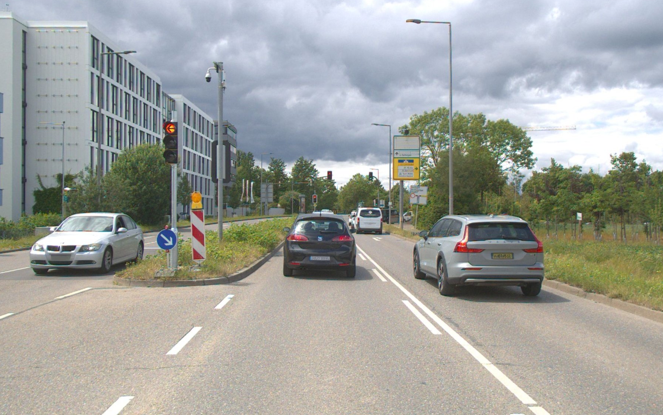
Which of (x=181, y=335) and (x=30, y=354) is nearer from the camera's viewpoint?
(x=30, y=354)

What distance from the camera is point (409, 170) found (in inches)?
1940

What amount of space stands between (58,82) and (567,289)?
57998mm

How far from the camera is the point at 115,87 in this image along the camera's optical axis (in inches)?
2591

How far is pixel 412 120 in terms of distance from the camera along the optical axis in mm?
67939

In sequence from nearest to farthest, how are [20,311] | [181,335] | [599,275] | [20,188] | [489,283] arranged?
[181,335] → [20,311] → [489,283] → [599,275] → [20,188]

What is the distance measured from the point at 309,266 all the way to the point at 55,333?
6474mm

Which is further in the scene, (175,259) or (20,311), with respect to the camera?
(175,259)

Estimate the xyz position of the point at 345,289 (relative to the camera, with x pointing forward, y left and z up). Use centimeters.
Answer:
(1189, -27, -155)

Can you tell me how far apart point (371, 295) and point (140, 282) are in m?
4.64

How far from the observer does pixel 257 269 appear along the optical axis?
15.2 m

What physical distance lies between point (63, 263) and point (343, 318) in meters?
9.15

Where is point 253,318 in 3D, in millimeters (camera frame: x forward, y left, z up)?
(8531, 1117, -1506)

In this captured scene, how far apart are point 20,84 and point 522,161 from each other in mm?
52453

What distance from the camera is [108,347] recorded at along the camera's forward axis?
22.2 ft

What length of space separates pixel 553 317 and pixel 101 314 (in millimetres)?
6638

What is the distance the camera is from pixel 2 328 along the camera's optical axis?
25.7 feet

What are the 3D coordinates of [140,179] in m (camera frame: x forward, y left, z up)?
(42.50, 13.56, 1.87)

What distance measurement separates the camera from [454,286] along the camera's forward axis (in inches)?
430

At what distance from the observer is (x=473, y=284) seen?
10.7 meters

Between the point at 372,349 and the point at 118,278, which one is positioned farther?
the point at 118,278

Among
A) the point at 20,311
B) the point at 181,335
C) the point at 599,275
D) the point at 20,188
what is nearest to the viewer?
the point at 181,335

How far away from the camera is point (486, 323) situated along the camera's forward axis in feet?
27.6
